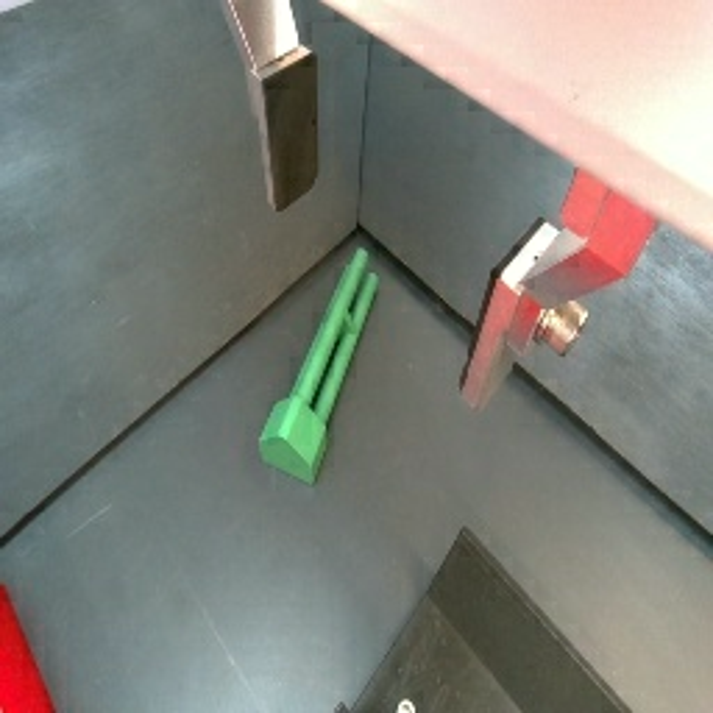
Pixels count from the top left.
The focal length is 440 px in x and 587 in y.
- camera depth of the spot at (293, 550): 281 mm.
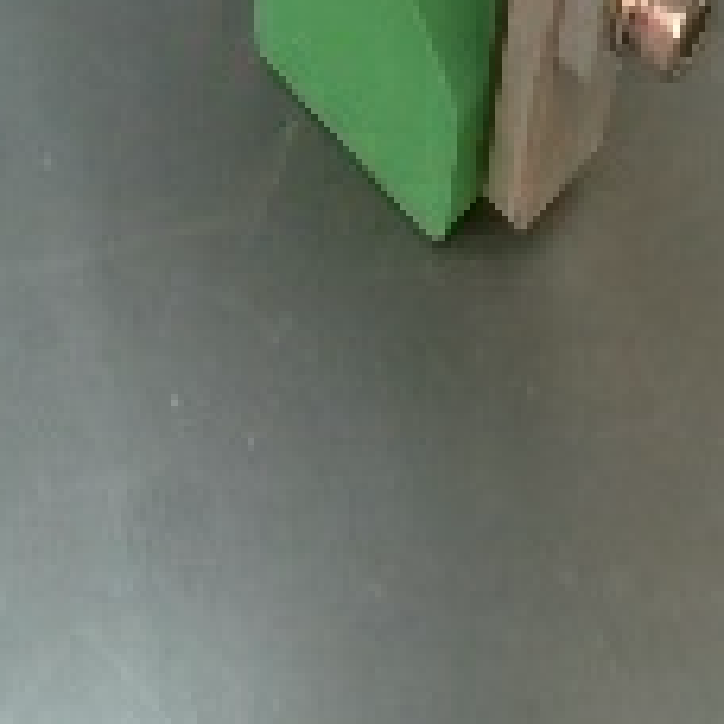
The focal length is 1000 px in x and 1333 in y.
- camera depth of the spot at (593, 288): 141 mm.
